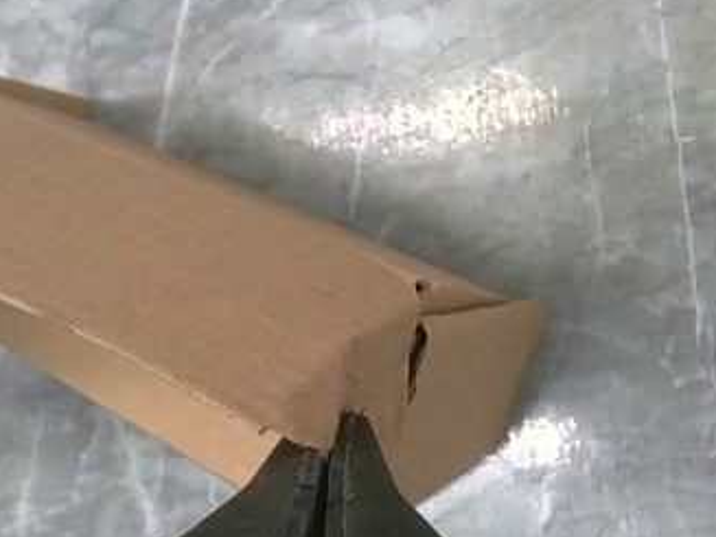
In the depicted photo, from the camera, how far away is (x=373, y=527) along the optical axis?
0.092 metres

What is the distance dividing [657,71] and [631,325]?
6.7 cm

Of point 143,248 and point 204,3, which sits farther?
point 204,3

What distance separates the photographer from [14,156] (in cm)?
19.7

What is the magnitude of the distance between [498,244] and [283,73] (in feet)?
0.288

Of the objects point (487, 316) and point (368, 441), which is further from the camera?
point (487, 316)

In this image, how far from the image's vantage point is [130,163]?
19.5cm

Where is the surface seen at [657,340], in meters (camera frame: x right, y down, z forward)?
(0.080, 0.019, 0.229)

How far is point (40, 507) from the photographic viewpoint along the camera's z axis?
0.334 m

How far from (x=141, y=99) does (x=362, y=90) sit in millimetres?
84

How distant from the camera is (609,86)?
23.2cm

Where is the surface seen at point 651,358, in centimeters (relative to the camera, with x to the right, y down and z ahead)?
(7.9, 2.4, 23.0)

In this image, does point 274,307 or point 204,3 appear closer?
point 274,307

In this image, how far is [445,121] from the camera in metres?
0.252

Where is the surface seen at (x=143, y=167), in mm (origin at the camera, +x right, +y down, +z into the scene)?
(-48, -22, 194)

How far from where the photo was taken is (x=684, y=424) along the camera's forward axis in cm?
22.7

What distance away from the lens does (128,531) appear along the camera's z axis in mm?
315

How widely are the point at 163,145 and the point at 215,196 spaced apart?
0.397 ft

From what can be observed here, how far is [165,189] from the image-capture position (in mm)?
187

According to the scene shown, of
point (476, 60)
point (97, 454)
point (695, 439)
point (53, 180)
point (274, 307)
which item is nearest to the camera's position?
point (274, 307)

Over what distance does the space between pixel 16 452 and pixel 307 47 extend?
0.646 ft

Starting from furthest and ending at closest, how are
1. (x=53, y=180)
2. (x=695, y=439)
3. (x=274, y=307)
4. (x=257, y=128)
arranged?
(x=257, y=128), (x=695, y=439), (x=53, y=180), (x=274, y=307)

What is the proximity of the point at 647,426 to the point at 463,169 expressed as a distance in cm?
8.8
